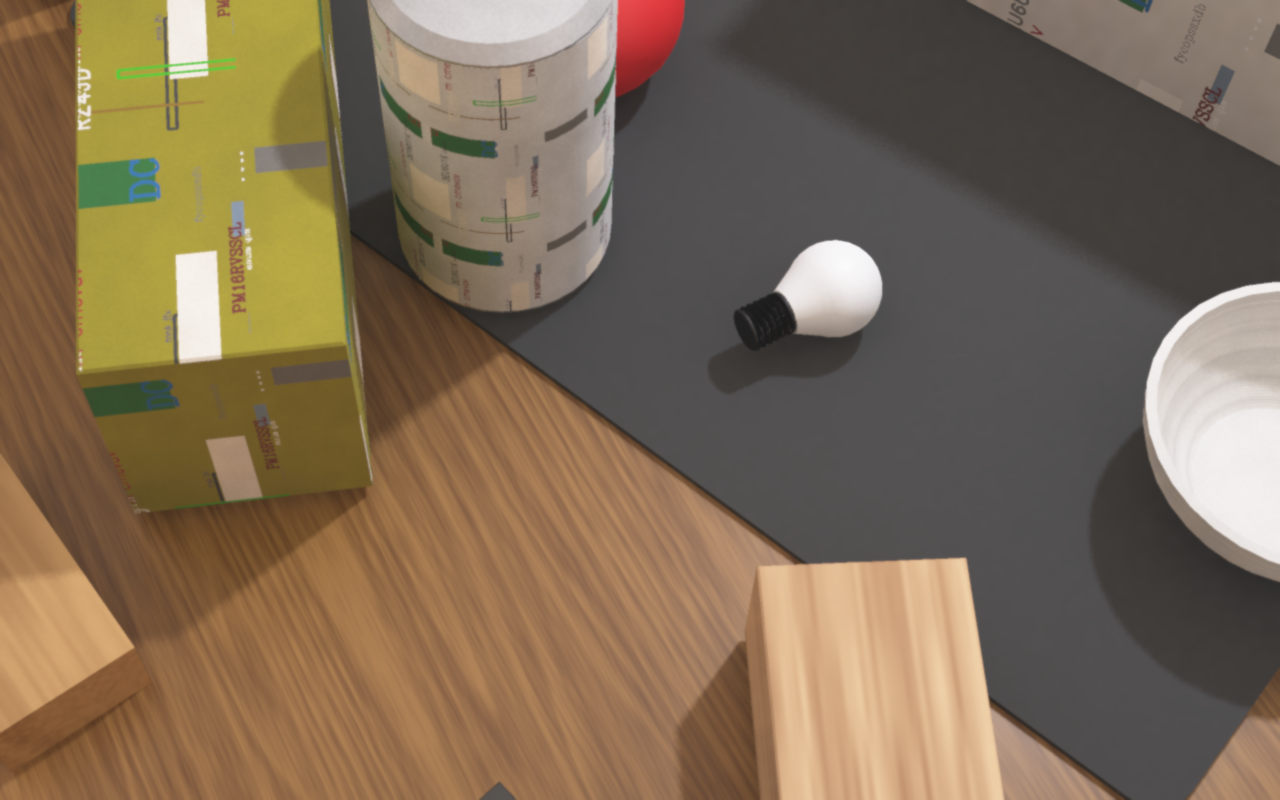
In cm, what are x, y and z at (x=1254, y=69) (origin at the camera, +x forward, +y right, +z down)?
(60.7, 19.2, -10.3)

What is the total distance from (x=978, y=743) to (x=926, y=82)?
0.251m

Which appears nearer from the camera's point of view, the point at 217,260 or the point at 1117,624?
the point at 217,260

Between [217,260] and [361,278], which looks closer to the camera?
[217,260]

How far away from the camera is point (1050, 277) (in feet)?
1.990

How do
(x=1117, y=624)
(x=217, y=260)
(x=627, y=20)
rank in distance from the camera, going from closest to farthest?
(x=217, y=260) < (x=1117, y=624) < (x=627, y=20)

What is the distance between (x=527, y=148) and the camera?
52.2 cm

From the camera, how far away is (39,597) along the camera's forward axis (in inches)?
20.40

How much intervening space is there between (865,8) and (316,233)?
23.7 cm

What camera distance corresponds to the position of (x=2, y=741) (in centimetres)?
50.3

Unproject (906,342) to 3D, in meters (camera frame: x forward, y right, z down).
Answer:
(0.593, 0.081, -0.018)

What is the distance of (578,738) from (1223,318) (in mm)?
222

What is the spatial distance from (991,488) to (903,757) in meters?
0.114

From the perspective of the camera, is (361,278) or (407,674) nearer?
(407,674)

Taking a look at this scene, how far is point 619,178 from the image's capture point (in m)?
0.621

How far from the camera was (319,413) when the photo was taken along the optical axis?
52.2 centimetres

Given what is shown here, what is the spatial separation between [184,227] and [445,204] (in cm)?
7.5

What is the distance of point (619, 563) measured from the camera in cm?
55.5

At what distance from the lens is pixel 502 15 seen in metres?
0.494

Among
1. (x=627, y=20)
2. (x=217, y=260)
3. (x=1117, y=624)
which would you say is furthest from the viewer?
(x=627, y=20)

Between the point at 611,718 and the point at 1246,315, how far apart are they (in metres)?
0.219

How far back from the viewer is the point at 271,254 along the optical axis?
508mm

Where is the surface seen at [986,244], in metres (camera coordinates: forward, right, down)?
(0.612, 0.109, -0.049)
